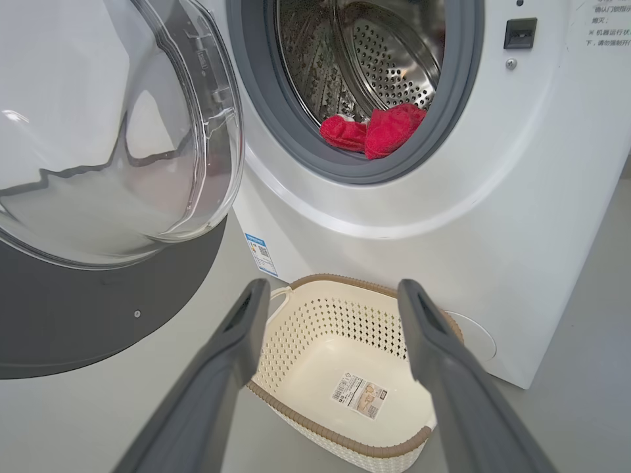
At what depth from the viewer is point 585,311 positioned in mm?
509

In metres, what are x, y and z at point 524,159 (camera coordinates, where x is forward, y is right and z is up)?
(0.278, 0.184, 0.068)

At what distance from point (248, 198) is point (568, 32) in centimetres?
48.3

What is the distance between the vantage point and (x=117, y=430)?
21.63 inches

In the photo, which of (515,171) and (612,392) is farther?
(612,392)

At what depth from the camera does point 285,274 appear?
27.00 inches

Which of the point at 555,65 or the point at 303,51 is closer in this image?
the point at 555,65

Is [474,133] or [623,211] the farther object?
[623,211]

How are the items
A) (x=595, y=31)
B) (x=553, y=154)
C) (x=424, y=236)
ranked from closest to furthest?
(x=595, y=31) < (x=553, y=154) < (x=424, y=236)

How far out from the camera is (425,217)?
0.403 m

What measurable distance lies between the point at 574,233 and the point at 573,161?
71 mm

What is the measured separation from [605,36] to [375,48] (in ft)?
1.589

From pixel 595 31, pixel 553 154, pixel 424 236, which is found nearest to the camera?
pixel 595 31

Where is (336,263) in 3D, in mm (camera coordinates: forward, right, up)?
(549, 36, -46)

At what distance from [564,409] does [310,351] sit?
0.383 m

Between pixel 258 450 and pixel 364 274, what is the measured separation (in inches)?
12.15

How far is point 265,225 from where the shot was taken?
60.3 cm

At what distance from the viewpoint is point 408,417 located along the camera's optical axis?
1.478 feet

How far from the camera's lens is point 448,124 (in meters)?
0.328

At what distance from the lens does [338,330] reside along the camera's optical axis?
58.1 cm

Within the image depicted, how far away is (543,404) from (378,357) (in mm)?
237

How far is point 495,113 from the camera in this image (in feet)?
0.950

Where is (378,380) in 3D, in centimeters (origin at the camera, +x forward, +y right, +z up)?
(50.4, 9.9, -22.7)
